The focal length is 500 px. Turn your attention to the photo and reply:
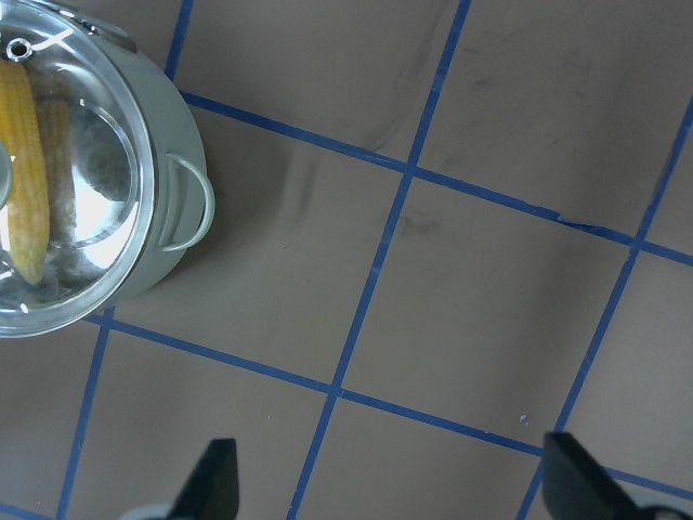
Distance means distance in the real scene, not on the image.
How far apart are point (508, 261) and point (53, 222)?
41.4 cm

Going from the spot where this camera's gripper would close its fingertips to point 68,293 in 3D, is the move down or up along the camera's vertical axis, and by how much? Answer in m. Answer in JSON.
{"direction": "up", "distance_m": 0.032}

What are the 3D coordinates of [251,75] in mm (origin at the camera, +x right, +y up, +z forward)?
(-95, 170, 468)

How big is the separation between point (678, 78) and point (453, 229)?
9.85 inches

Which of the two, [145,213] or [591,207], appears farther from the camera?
[591,207]

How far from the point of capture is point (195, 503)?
111mm

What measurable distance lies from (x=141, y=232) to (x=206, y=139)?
0.153 m

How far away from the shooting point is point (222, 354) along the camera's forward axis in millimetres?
515

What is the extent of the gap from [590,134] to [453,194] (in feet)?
0.461

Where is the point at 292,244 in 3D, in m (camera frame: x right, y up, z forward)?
(-0.060, 0.012, 0.495)

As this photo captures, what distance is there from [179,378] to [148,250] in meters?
0.203

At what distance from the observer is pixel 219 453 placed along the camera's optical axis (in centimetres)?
13.3

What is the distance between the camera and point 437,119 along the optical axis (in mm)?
473

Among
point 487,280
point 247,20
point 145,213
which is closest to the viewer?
point 145,213

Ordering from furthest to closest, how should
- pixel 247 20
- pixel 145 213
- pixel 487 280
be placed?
1. pixel 487 280
2. pixel 247 20
3. pixel 145 213

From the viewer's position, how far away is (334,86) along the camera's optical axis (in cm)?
46.9

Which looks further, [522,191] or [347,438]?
[347,438]

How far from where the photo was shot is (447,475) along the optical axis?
53.6cm

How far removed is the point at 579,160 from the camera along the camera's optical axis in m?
0.479

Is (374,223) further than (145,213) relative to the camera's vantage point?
Yes

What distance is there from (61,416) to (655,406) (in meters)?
0.625

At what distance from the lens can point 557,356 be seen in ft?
1.681

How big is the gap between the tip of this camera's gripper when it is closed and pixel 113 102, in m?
0.314

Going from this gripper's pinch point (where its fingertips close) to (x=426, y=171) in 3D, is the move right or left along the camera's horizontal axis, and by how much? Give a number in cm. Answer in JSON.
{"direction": "right", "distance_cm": 5.9}

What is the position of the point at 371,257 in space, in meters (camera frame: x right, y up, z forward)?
(0.019, -0.001, 0.496)

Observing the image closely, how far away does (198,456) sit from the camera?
535 mm

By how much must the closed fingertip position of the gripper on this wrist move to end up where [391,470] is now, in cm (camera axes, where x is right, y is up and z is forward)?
(3.0, -16.9, 37.6)
